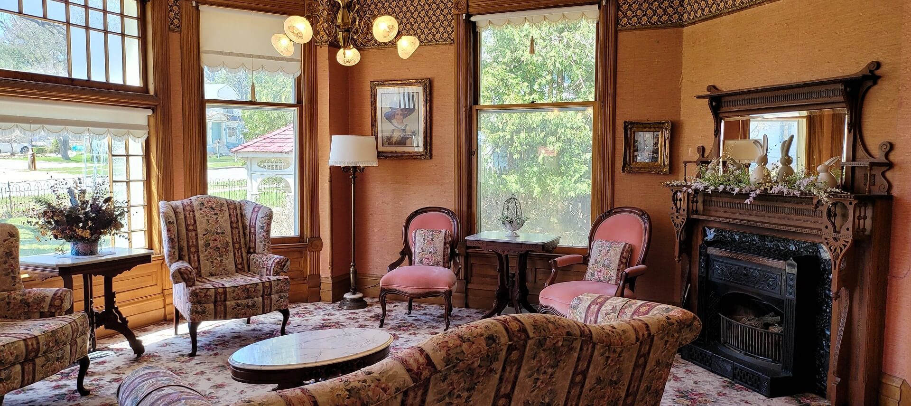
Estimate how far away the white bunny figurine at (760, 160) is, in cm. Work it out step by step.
Edge pixels: (762, 135), (759, 184)
Real size ~ 32.4 cm
Apparent size = sqrt((762 - 759)**2 + (184 - 135)**2) = 49 px
Focal length ~ 600 px
Distance from the camera = focal length * real size / apparent size = 600 * 32.4 / 49 = 396.7 cm
